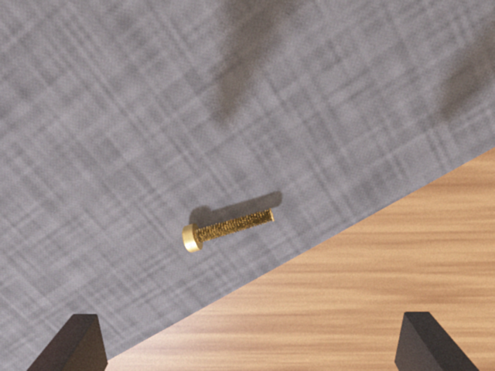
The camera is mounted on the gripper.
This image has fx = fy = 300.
1. The point at <30, 43> relative to the end effector axis, up/down, as seen from the wrist camera? [centimetres] Reply in plain English.
Looks like 9.6 cm up.
2. Should the gripper go up or down in the onboard camera view so it's aimed squarely at the point at <100, 128>? Reply in plain English.
Shift up, then it points at the point at <100, 128>.
3. left or right of the jaws: the bolt seen at <212, 232>
Reply in plain English.
Left, that's it.
4. My fingers need to get to the point at <438, 11>. Left or right, up or down, forward or back, by how much each? [centimetres] Reply in plain English.
8.6 cm right, 10.9 cm up and 8.1 cm forward in the hand's frame.
5. If you want to line up with the point at <100, 128>, is it a left or a right move? Reply in plain English.
Left, judging by the image.
6. Approach-axis distance from fingertips to the bolt seen at <212, 232>, please. [centimetres] Reply in plain English.
Around 7.0 cm to go.
7. Should the hand be moved left or right to match up with the point at <30, 43>? Reply in plain English.
Left!
8. Along the approach direction, how far must the gripper still advance to reach the point at <30, 43>? [centimetres] Reply in plain English.
Still 8.2 cm.
